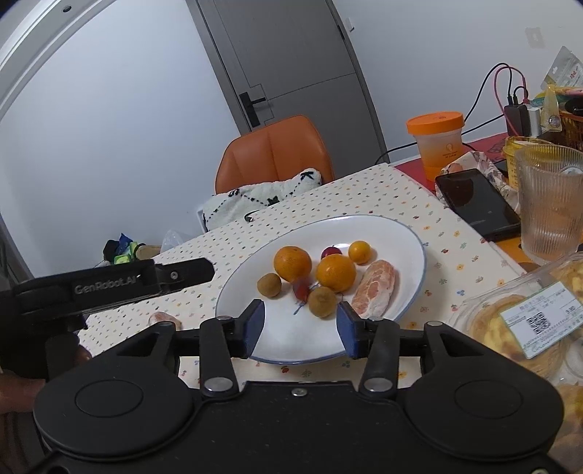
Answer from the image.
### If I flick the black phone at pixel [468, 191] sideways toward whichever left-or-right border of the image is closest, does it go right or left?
right

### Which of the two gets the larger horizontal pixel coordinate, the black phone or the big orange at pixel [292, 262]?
the black phone

